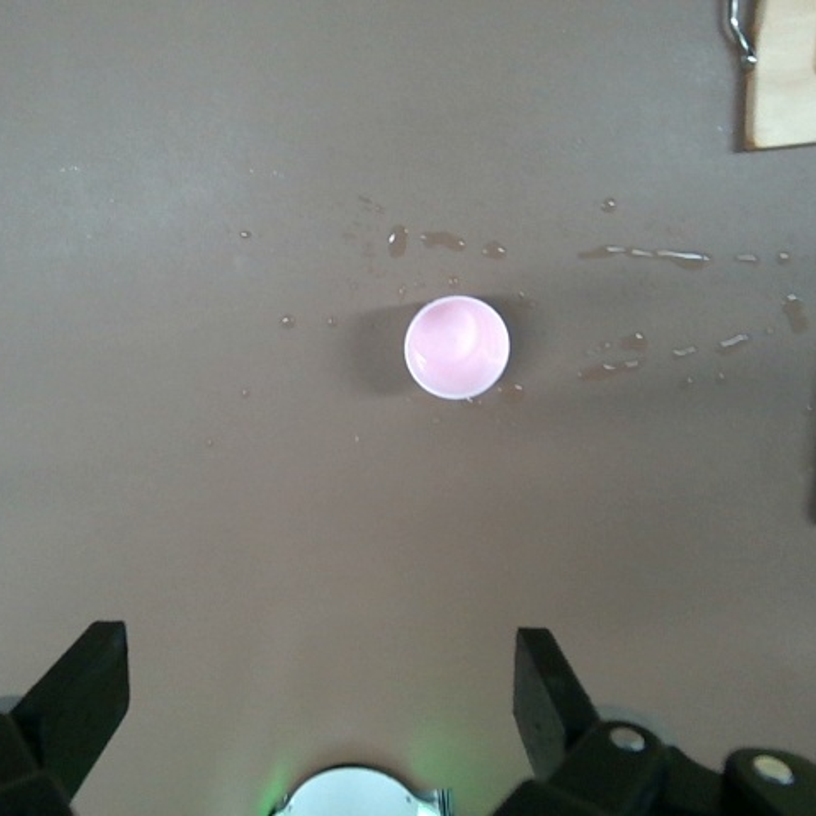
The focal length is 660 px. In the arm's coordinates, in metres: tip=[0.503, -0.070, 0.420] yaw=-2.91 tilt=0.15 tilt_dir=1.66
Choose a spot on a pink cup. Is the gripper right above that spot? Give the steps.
Pink cup: at (458, 339)
Spot straight below the gripper: (361, 373)
Gap right in the image: about 0.076 m
Gap up in the image: about 0.036 m
Image right, in the arm's axes = (cos(yaw), sin(yaw)) = (cos(-2.91), sin(-2.91)) = (-0.973, -0.230)
Image up, in the arm's axes = (-sin(yaw), cos(yaw)) = (0.230, -0.973)
Move = gap right * image right + gap up * image up = 0.076 * (-0.973, -0.230) + 0.036 * (0.230, -0.973) = (-0.066, -0.053) m
Goal = tip + move = (0.503, -0.070) + (-0.066, -0.053) = (0.437, -0.123) m
Distance to move = sqrt((-0.066)^2 + (-0.053)^2) = 0.085 m
Lined up (within 0.02 m)? 0.085 >= 0.02, so no
